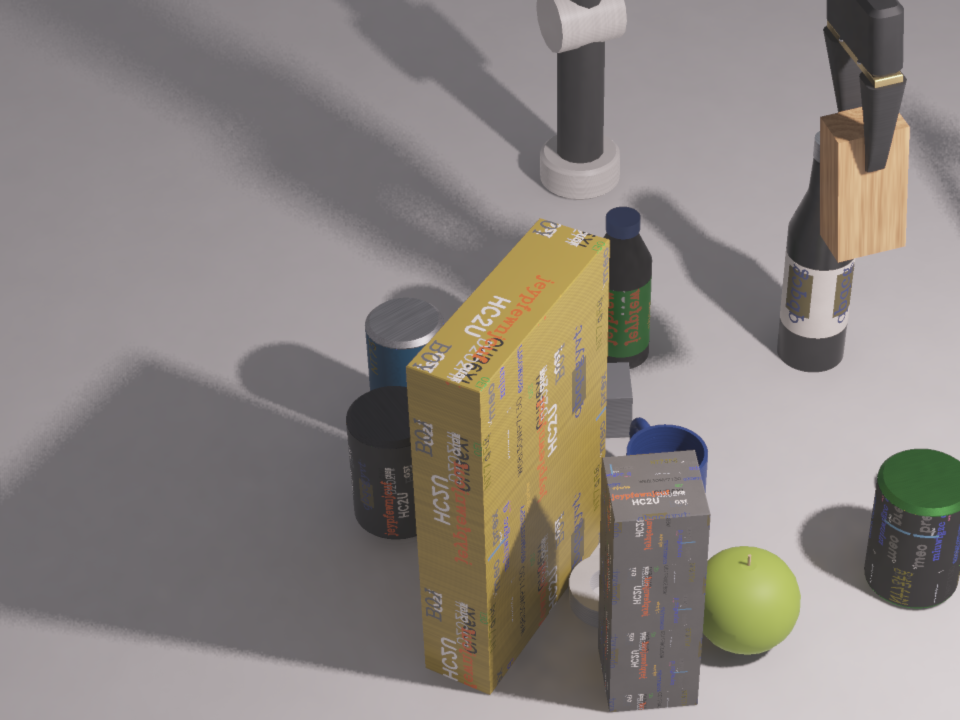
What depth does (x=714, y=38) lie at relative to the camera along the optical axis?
2.225 m

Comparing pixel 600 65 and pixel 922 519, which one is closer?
pixel 922 519

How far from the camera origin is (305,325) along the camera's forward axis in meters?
1.860

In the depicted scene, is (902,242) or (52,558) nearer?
(902,242)

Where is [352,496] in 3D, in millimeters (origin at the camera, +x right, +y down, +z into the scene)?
(-107, 115, 1686)

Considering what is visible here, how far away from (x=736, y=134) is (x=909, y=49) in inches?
10.17

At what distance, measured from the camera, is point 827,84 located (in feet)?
7.047

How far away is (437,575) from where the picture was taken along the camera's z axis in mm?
1461

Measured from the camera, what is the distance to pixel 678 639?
57.27 inches

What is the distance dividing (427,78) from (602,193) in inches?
11.42

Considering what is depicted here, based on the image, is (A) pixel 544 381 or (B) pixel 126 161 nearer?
(A) pixel 544 381

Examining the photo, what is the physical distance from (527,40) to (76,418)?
74.0 centimetres

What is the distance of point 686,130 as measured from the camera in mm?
2088

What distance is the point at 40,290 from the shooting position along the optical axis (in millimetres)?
1910

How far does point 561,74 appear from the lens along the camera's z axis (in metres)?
1.931

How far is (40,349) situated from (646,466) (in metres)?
0.683

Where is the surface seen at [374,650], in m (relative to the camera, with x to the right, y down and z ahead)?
(-0.082, 0.225, 1.555)
